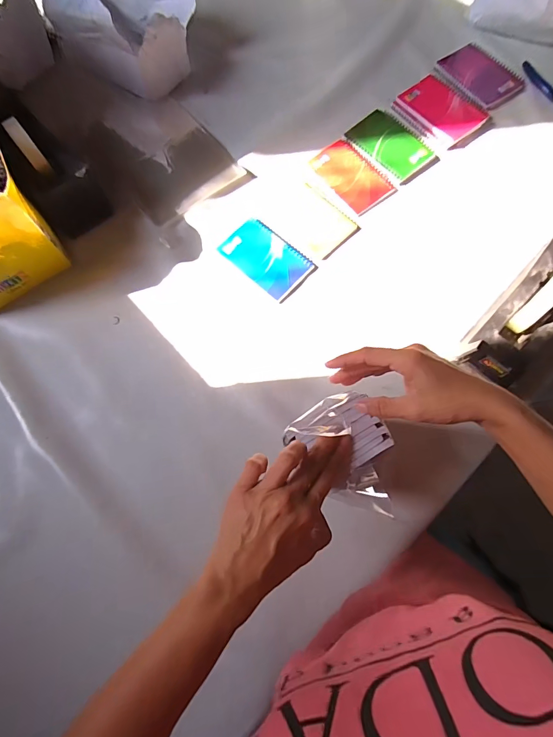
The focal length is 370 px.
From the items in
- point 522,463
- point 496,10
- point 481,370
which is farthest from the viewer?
point 496,10

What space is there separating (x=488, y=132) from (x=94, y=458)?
2.526 ft

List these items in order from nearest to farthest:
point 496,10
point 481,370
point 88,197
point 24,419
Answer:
point 481,370
point 24,419
point 88,197
point 496,10

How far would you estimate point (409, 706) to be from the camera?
207 millimetres

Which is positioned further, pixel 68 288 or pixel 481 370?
pixel 68 288

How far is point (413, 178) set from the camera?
1.907 ft

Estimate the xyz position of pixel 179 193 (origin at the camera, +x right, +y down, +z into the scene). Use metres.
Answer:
(-0.152, -0.274, 0.574)

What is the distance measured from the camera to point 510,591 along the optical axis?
471mm

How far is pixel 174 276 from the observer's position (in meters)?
0.536

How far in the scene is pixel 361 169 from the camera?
58.2 centimetres

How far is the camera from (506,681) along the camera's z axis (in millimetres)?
196

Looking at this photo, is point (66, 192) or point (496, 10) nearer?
point (66, 192)

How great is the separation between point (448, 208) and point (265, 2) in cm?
59.0

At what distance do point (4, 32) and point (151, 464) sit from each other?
70.2 centimetres

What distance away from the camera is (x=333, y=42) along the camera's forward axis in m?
0.768

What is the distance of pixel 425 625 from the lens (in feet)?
0.912

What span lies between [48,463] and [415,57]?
34.79 inches

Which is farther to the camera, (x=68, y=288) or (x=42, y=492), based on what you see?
(x=68, y=288)

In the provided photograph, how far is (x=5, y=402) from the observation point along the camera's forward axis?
1.588 ft

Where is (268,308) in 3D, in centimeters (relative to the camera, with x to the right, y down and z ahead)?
(-1.2, -8.6, 52.6)

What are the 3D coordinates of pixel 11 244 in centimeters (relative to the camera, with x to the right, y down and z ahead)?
(-32.5, -15.3, 45.2)

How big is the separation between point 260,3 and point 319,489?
935 mm

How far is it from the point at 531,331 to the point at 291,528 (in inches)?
14.01
